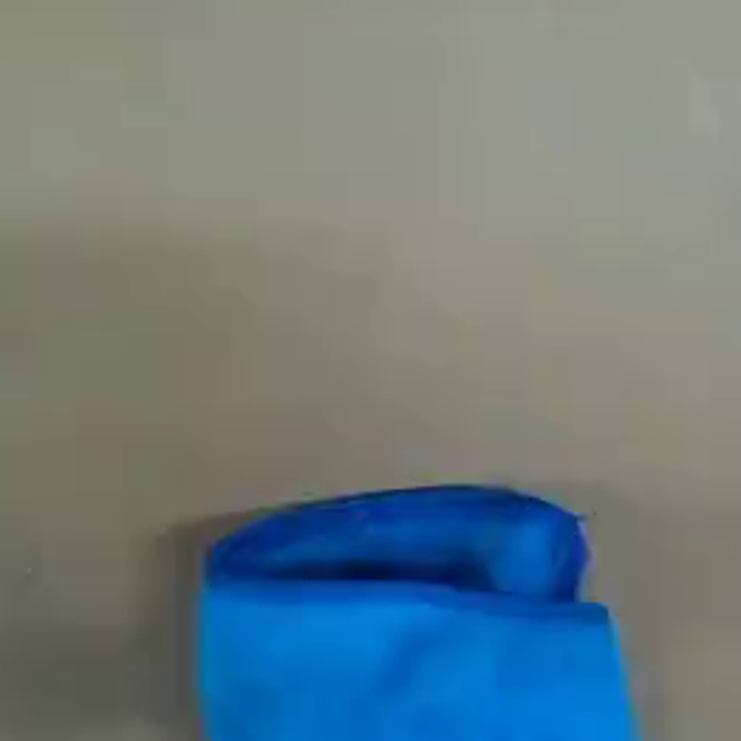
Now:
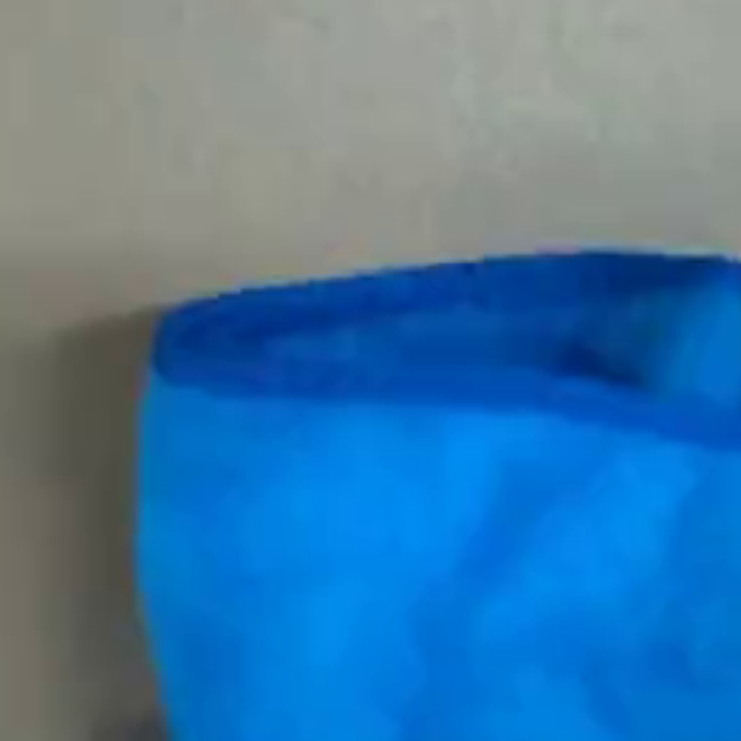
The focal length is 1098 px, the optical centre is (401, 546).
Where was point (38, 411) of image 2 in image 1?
[148, 579]
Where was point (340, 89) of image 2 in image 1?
[320, 397]
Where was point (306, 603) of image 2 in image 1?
[290, 704]
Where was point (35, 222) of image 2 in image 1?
[146, 477]
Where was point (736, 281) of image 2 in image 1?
[548, 517]
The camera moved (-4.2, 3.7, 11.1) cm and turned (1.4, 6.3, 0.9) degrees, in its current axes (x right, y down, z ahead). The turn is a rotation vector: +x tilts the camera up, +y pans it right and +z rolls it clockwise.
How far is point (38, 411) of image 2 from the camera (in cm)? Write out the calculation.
Same point in image 1: (148, 579)
Lens distortion: small
With the camera's turn undone = (148, 579) rotated by (-1.4, -6.3, -0.9) degrees = (17, 612)
Disparity in y = 612 − 411 = 201 px
Pixels from centre = 612 − 546 = 66 px
Depth = (focal length × move down − pixels from centre × move ahead) / disparity = (1098 × 3.7 − 66 × 11.1) / 201 = (4062.6 − 732.6) / 201 = 3330 / 201 = 16.6 cm
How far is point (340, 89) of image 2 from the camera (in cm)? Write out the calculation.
Same point in image 1: (320, 397)
Lens distortion: small
With the camera's turn undone = (320, 397) rotated by (-1.4, -6.3, -0.9) degrees = (195, 425)
Disparity in y = 425 − 89 = 336 px
Pixels from centre = 425 − 546 = -121 px
Depth = (focal length × move down − pixels from centre × move ahead) / disparity = (1098 × 3.7 − (-121) × 11.1) / 336 = (4062.6 − (-1343.1)) / 336 = 5405.7 / 336 = 16.1 cm
